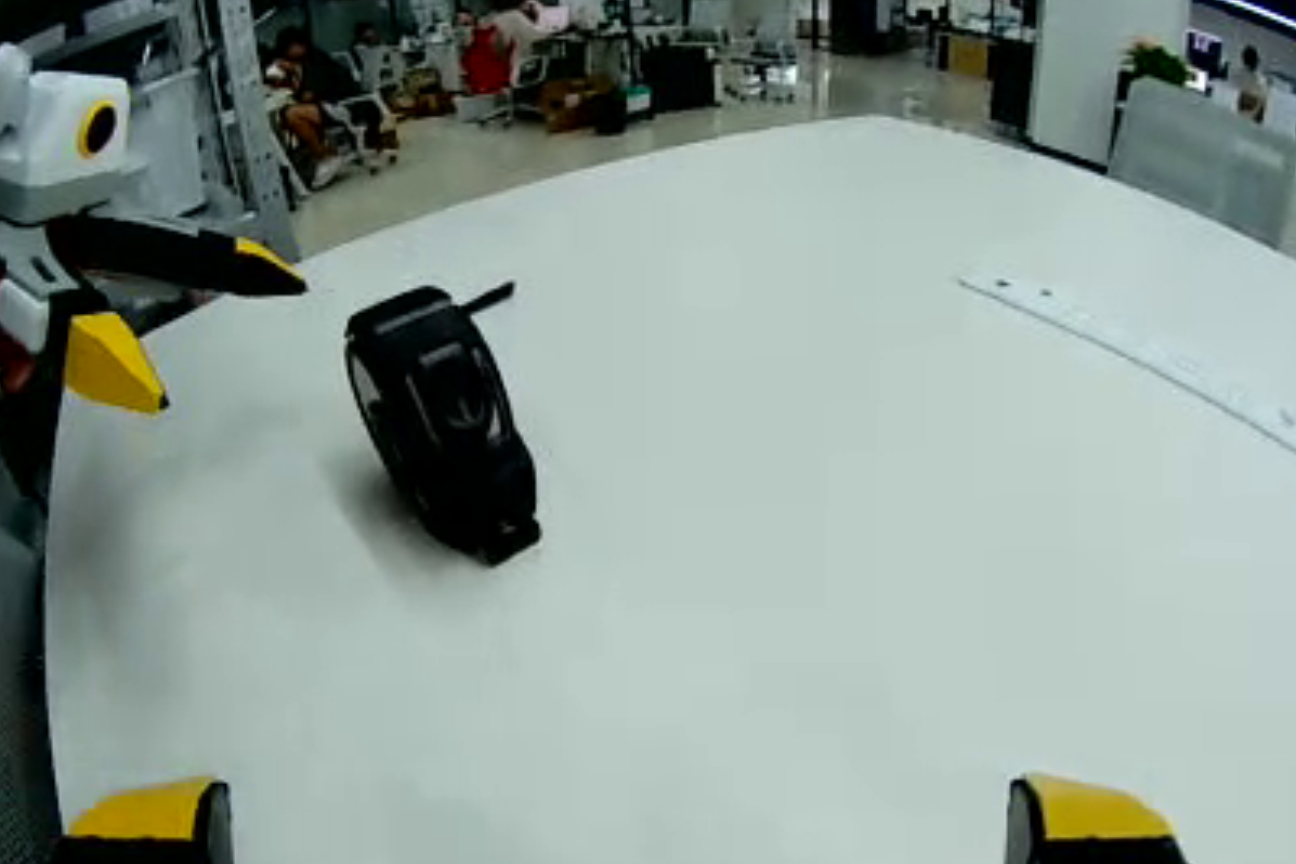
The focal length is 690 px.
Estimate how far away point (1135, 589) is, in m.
0.213
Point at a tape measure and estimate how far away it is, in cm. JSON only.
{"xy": [443, 423], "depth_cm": 23.2}
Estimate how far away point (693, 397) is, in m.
0.332
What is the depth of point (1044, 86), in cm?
379.5
